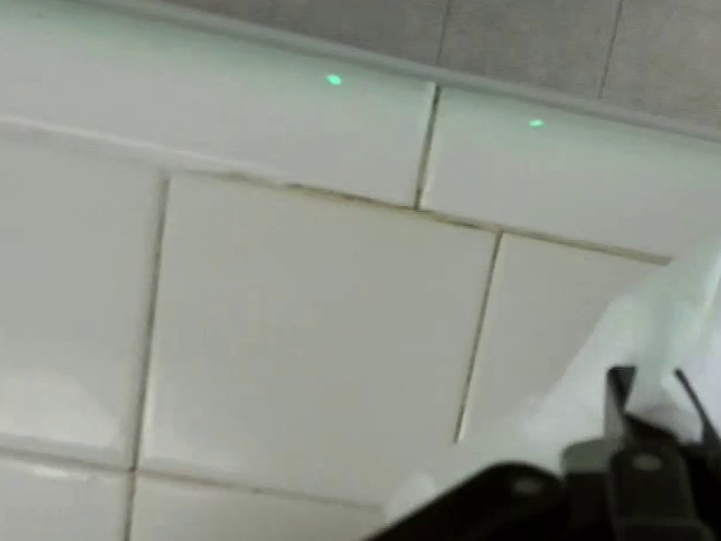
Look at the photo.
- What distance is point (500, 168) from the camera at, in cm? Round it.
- 29 cm.
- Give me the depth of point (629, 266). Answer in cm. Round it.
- 29 cm.
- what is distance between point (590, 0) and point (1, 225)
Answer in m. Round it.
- It comes to 1.06 m.
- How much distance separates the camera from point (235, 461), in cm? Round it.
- Close to 32 cm.
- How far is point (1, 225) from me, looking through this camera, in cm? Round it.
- 31 cm or so.
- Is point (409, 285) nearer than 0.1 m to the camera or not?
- no
